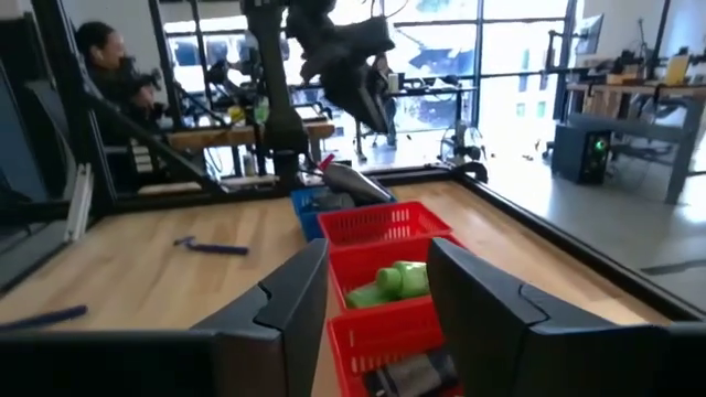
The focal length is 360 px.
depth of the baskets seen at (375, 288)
approx. 369 millimeters
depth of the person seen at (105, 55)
approx. 1699 millimeters
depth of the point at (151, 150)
approx. 673 millimeters
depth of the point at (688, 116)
approx. 2466 millimeters
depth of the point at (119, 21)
approx. 2899 millimeters
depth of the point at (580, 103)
approx. 3486 millimeters
